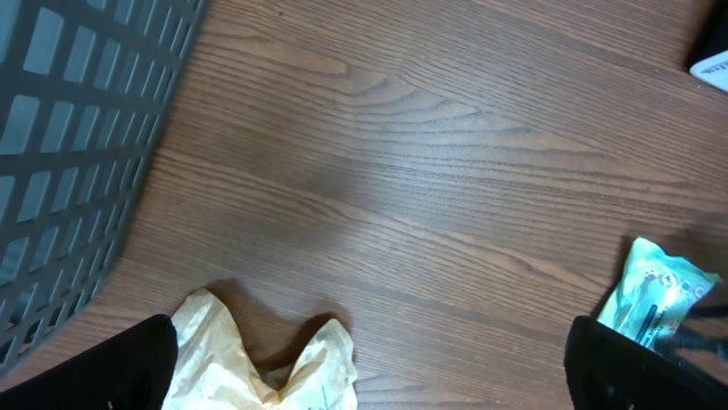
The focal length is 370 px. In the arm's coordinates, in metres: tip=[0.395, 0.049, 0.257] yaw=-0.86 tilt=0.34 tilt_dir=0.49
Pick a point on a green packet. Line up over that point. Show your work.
Green packet: pixel (663, 285)
Where the gripper would land: (344, 207)
Offset right in the image ≈ 0.332 m
Offset up in the image ≈ -0.079 m
Image right, in the arm's axes = (cos(yaw), sin(yaw)) = (cos(-0.86), sin(-0.86)) = (0.652, -0.758)
Image up, in the arm's axes = (-sin(yaw), cos(yaw)) = (0.758, 0.652)
Move = offset right · image right + offset up · image up = 0.332 · (0.652, -0.758) + (-0.079) · (0.758, 0.652) = (0.157, -0.303) m
Goal = tip + move = (0.395, 0.049) + (0.157, -0.303) = (0.552, -0.254) m
Distance to move = √(0.157² + (-0.303)²) = 0.341 m
Lined up already (within 0.02 m)? 0.341 ≥ 0.02, so no
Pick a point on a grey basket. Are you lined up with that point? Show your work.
Grey basket: pixel (94, 52)
Where the gripper would land: (344, 207)
Offset right in the image ≈ -0.128 m
Offset up in the image ≈ 0.097 m
Image right, in the arm's axes = (cos(yaw), sin(yaw)) = (cos(-0.86), sin(-0.86)) = (0.652, -0.758)
Image up, in the arm's axes = (-sin(yaw), cos(yaw)) = (0.758, 0.652)
Move = offset right · image right + offset up · image up = -0.128 · (0.652, -0.758) + 0.097 · (0.758, 0.652) = (-0.010, 0.160) m
Goal = tip + move = (0.395, 0.049) + (-0.010, 0.160) = (0.385, 0.209) m
Distance to move = √((-0.010)² + 0.160²) = 0.160 m
Lined up (within 0.02 m)? 0.160 ≥ 0.02, so no
